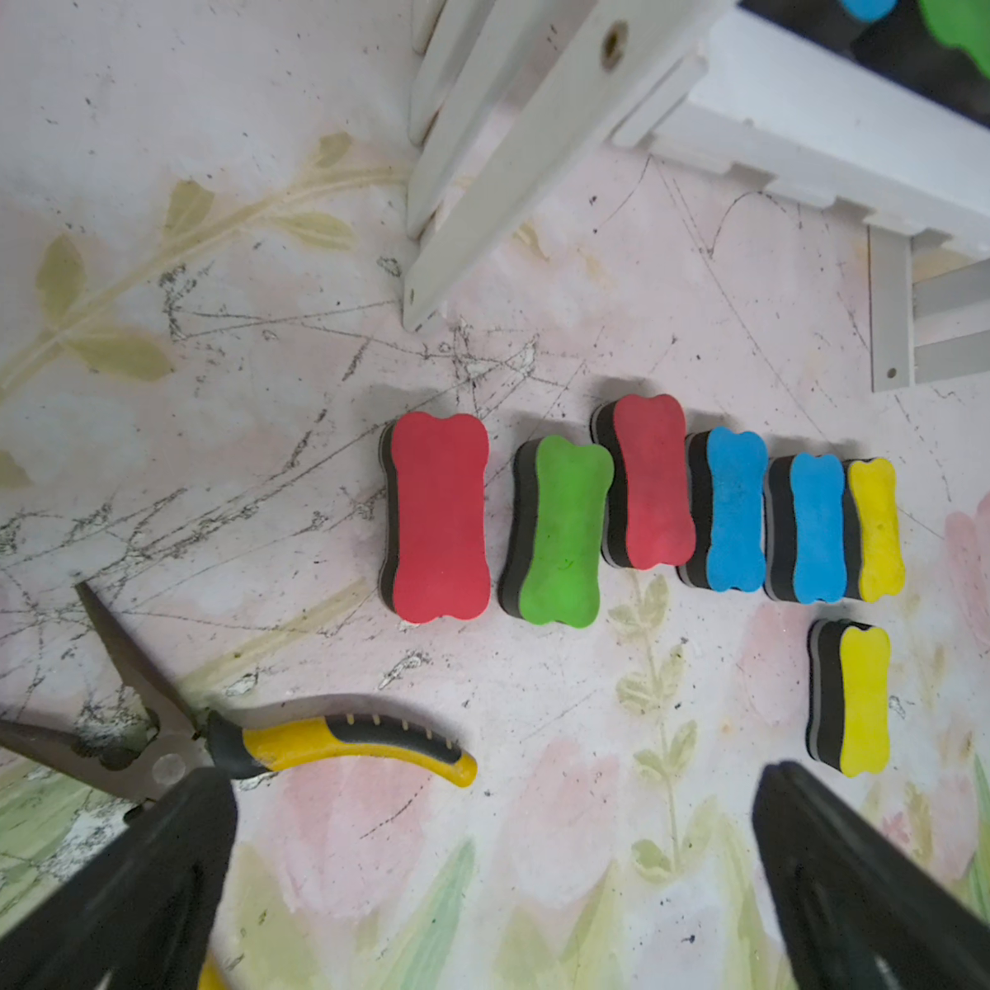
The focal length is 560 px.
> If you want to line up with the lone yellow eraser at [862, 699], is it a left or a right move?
right
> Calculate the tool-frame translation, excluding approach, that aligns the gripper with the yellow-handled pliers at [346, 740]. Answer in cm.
left by 5.1, then down by 7.3
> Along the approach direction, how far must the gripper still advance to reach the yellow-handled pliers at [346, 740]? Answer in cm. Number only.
7.1
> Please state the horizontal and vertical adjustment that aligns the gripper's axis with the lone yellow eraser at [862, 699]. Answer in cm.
right by 19.2, then down by 13.8
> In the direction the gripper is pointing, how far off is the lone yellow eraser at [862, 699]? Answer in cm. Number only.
14.9
